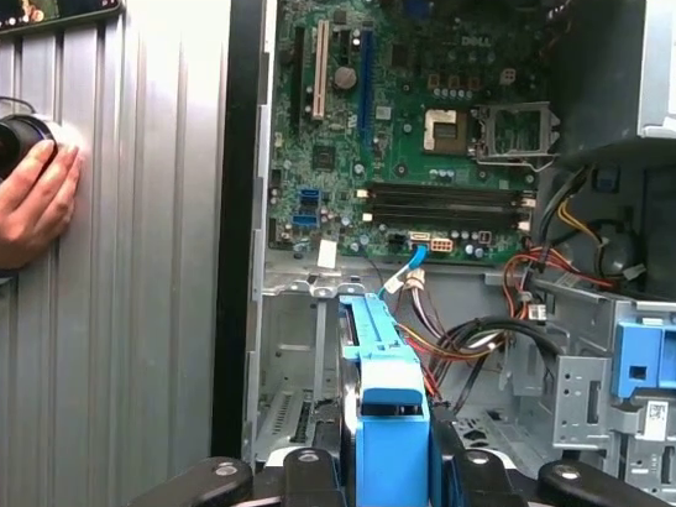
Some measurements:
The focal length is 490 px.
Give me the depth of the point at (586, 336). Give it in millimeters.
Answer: 348mm
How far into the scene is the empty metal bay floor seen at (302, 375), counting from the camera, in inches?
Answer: 19.0in
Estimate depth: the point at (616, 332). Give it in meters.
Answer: 0.313m
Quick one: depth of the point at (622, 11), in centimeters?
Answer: 33.0cm
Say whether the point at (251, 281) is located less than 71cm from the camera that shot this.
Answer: yes
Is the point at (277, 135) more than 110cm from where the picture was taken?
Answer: no
